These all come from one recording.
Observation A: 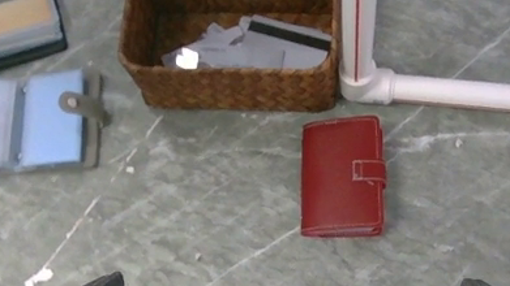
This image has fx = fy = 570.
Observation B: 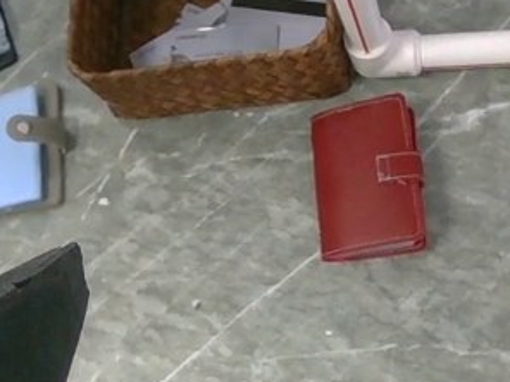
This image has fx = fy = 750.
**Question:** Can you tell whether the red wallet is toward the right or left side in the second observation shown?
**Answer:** Right

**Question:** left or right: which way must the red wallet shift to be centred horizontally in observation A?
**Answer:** Left

